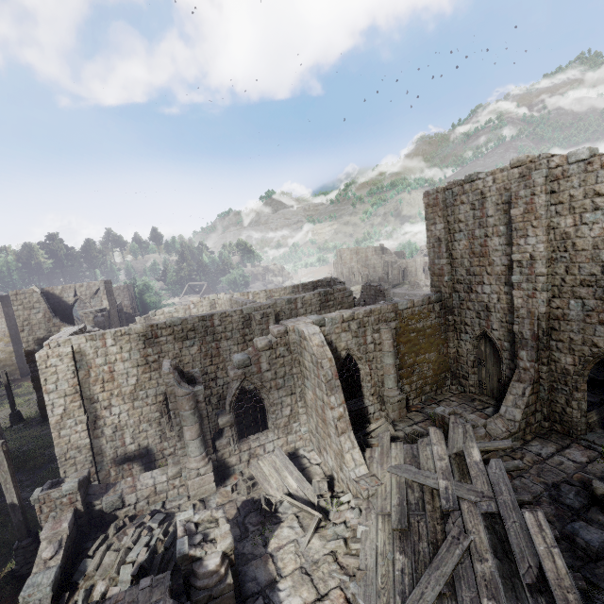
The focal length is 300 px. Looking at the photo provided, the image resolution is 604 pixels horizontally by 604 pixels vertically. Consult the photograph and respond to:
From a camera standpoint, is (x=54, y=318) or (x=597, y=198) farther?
(x=54, y=318)

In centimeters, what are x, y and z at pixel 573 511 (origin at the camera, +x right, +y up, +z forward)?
(863, -665, 960)

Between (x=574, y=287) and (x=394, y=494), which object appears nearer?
(x=394, y=494)

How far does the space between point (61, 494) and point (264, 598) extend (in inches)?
314

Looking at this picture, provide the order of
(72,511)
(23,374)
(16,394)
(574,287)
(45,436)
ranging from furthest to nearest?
(23,374), (16,394), (45,436), (574,287), (72,511)

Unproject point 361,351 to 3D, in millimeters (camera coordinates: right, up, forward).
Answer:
(3101, -2563, 15625)

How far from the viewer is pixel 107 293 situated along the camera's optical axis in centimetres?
2711

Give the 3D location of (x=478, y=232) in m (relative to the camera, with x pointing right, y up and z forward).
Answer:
(9.01, 3.53, 15.38)

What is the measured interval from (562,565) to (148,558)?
36.7ft

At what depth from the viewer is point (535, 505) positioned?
32.7 ft

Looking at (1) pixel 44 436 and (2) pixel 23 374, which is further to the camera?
(2) pixel 23 374

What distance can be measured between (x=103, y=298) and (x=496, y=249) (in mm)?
30087

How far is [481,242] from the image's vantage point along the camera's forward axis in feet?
50.3

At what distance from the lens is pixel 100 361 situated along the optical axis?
46.6 feet

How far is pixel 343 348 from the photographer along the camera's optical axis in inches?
597

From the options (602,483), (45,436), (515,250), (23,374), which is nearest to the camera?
(602,483)

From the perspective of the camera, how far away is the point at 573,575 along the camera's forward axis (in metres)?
6.83

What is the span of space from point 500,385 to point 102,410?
2014 cm

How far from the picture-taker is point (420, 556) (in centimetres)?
823

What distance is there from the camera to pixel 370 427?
14859 mm

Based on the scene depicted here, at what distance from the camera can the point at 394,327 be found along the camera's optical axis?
16016 mm

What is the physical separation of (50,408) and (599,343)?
22.8 m

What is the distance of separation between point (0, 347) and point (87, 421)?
1471 inches
